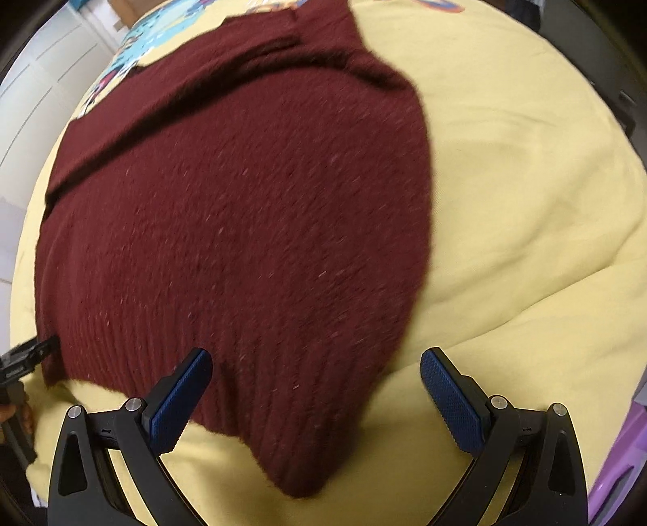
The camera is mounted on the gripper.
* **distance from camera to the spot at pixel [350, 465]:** 9 centimetres.
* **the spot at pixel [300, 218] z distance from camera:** 11 centimetres.
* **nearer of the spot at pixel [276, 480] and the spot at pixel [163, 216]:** The spot at pixel [276, 480].
